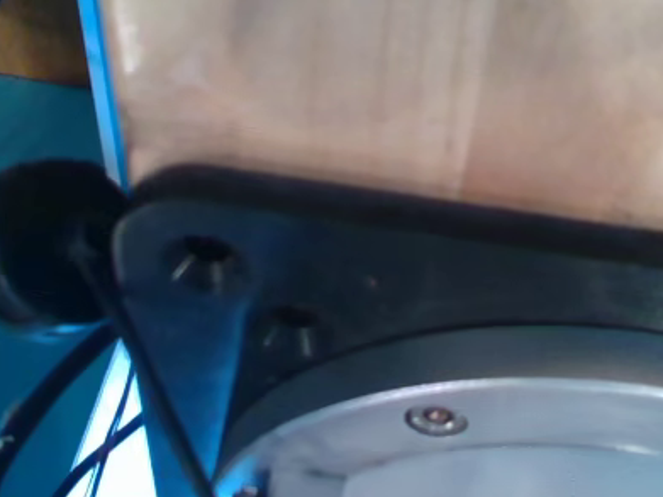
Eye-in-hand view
distance from camera to the spot at column 316, row 83	11.6 cm
estimated depth of the spot at column 428, row 119	11.7 cm
distance from camera to the spot at column 495, row 99	11.4 cm
farther from viewpoint the spot at column 136, row 163 vs the spot at column 579, row 75	the spot at column 136, row 163
the spot at column 648, row 267 observed depth	12.2 cm
lens-to-spot at column 523, row 324 distance	13.2 cm
the spot at column 579, row 75 to the spot at column 428, row 119 straight line	1.8 cm
